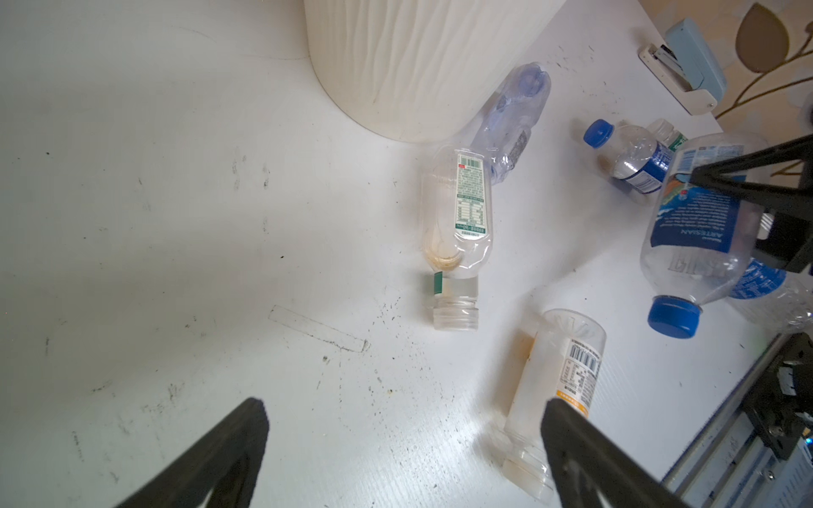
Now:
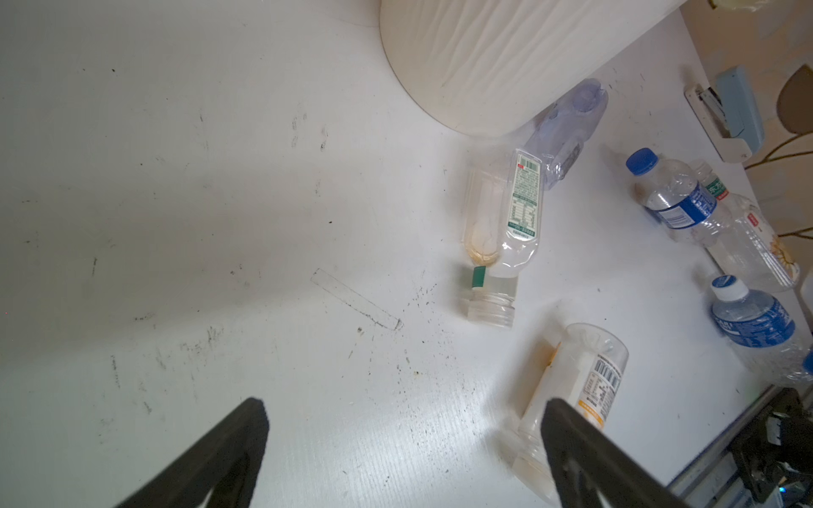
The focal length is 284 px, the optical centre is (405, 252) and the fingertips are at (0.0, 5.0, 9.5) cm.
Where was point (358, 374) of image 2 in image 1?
[328, 403]
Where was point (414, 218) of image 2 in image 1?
[368, 236]
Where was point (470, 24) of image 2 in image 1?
[379, 40]
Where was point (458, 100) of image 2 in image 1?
[392, 113]
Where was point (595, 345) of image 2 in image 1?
[571, 329]
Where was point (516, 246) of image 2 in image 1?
[468, 246]
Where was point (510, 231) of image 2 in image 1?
[459, 232]
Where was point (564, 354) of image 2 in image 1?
[542, 344]
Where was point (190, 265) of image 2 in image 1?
[143, 327]
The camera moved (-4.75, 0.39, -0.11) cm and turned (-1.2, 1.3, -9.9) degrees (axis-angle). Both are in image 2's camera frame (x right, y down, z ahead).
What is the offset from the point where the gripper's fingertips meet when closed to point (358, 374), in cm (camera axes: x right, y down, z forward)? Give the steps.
Match in image 1: (328, 403)
Lens distortion: small
With the camera's turn undone = (328, 403) rotated by (1.2, -1.3, 9.9) degrees = (298, 381)
Disparity in x = 298 - 358 = -60 px
Pixels from centre = 298 - 405 = -107 px
Depth = (focal length * move right - pixels from centre * move ahead) / disparity = (284 * (-4.75) - (-107) * (-0.11)) / (-60) = (-1349 - 11.77) / (-60) = -1360.77 / (-60) = 22.7 cm
Right of the camera ~ -3.8 cm
Down from the camera ~ 9.1 cm
Offset = (right, down, depth) - fingertips = (-3.8, 9.1, 22.7) - (0.0, 5.0, 9.5) = (-3.8, 4.1, 13.2) cm
If I closed now, would that point be between the fingertips? no
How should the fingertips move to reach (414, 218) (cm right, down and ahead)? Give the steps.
Match in image 1: (368, 236)
Lens distortion: small
With the camera's turn undone = (368, 236) rotated by (1.2, -1.3, 9.9) degrees = (365, 223)
Disparity in x = 365 - 414 = -49 px
Pixels from centre = 365 - 405 = -40 px
Depth = (focal length * move right - pixels from centre * move ahead) / disparity = (284 * (-4.75) - (-40) * (-0.11)) / (-49) = (-1349 - 4.4) / (-49) = -1353.4 / (-49) = 27.6 cm
Right of the camera ~ 0.9 cm
Down from the camera ~ -3.1 cm
Offset = (right, down, depth) - fingertips = (0.9, -3.1, 27.6) - (0.0, 5.0, 9.5) = (0.9, -8.1, 18.1) cm
If I closed now, would that point be between the fingertips? no
